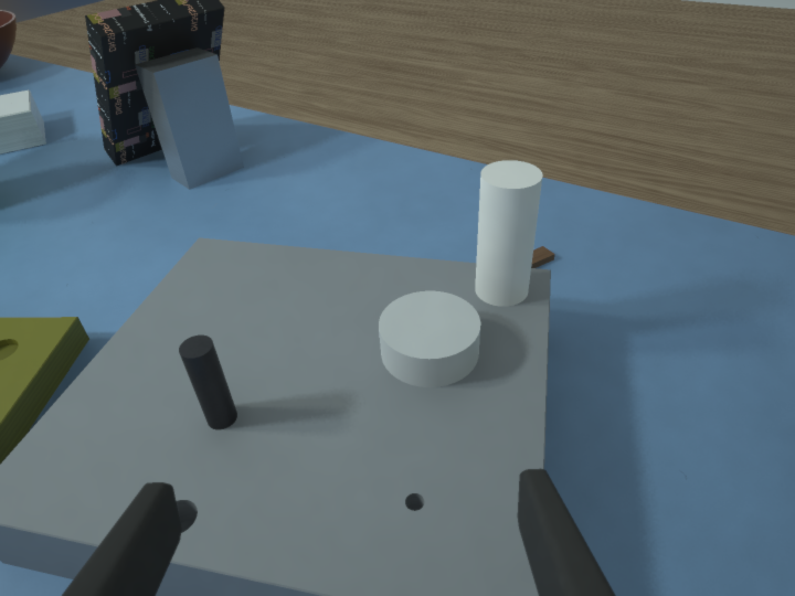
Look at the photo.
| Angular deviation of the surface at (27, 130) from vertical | 0° |
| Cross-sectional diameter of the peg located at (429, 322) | 45 millimeters |
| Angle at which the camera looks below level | 39° |
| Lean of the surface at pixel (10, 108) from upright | 89° |
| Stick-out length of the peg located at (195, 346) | 41 millimeters |
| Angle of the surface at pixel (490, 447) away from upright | 90° |
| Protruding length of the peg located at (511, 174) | 65 millimeters |
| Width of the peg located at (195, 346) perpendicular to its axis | 12 millimeters |
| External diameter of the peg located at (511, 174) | 27 millimeters |
